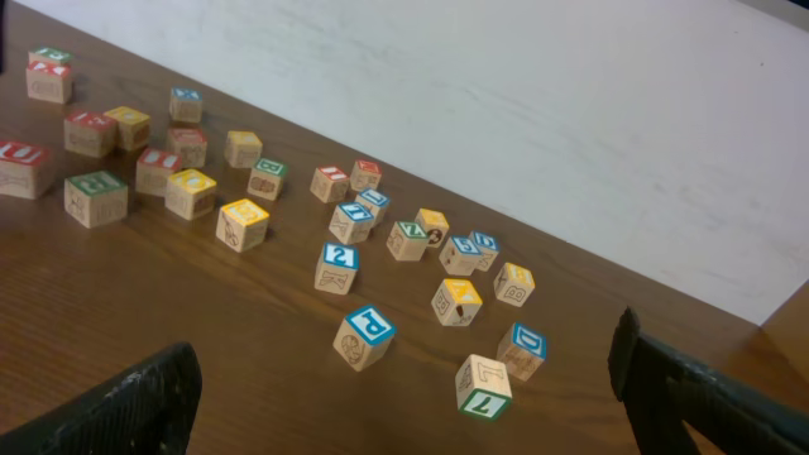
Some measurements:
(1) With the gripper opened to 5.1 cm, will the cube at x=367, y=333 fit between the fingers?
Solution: Yep.
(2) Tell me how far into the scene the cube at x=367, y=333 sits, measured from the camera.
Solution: 28.9 cm.
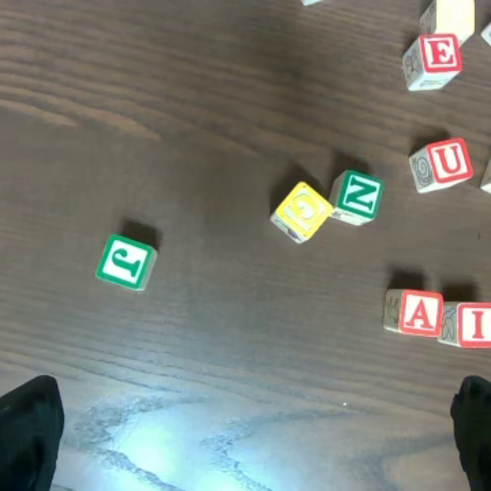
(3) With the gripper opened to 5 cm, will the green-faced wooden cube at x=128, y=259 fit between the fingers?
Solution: Yep.
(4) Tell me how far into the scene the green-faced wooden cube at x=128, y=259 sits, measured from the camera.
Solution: 29.0 cm.
